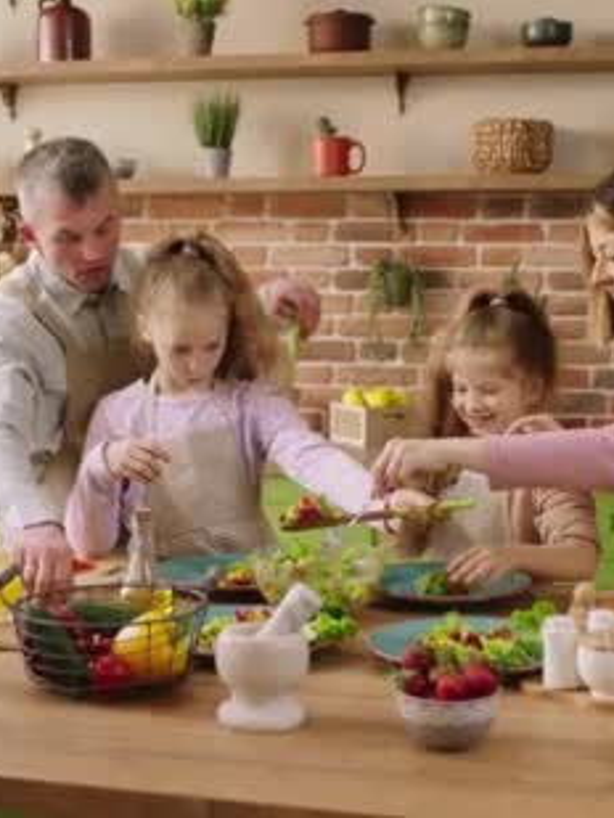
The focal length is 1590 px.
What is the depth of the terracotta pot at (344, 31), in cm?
451.6
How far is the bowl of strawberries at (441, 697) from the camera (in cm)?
166.7
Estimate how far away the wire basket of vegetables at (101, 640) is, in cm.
187.0
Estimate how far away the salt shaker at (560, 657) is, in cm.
187.2
